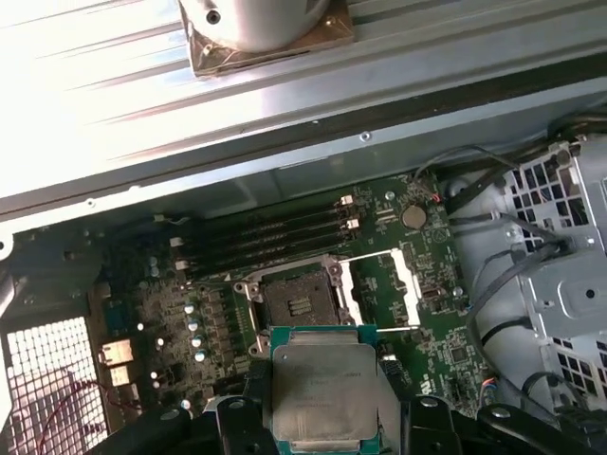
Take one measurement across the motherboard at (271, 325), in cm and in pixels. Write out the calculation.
Real span ~ 28.2 cm
Endpoints: (131, 352), (464, 290)
Span in pixels = sqrt((464 - 131)**2 + (352 - 290)**2) = 339 px
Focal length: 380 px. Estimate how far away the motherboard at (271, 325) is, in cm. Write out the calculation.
Depth = focal length * real span / span in pixels = 380 * 28.2 / 339 = 31.6 cm
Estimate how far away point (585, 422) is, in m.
0.25
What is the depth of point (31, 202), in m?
0.18
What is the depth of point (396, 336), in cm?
32.0
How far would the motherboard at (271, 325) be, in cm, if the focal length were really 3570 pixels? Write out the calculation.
Depth = focal length * real span / span in pixels = 3570 * 28.2 / 339 = 297.0 cm
